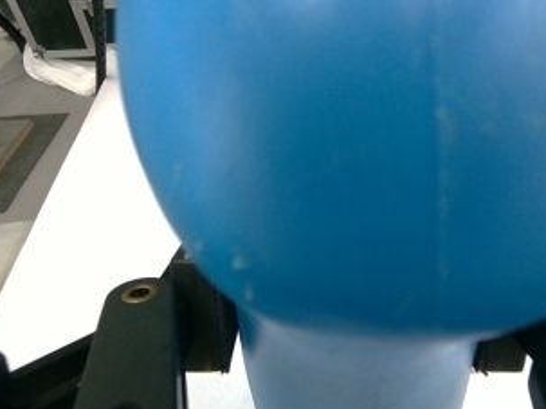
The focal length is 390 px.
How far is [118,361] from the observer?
0.058 meters

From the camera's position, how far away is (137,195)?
31.8 cm

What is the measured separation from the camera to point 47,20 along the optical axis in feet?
5.896

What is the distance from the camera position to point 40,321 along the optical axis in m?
0.240

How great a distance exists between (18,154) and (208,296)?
169.5 cm

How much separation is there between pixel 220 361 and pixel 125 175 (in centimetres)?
28.4

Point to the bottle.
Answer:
(390, 157)

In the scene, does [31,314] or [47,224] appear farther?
[47,224]

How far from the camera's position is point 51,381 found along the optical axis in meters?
0.069

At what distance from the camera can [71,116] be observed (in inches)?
65.98

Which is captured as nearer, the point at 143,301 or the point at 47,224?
the point at 143,301

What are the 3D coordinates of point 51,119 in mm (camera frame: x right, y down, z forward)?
(-902, -347, 1659)

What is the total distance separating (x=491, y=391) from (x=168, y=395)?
197mm

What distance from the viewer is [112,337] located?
0.063 metres

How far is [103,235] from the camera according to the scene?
0.289 metres

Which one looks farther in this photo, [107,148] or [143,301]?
[107,148]

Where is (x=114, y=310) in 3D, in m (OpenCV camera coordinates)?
(-0.027, 0.018, 0.070)

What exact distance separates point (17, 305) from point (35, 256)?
39 millimetres
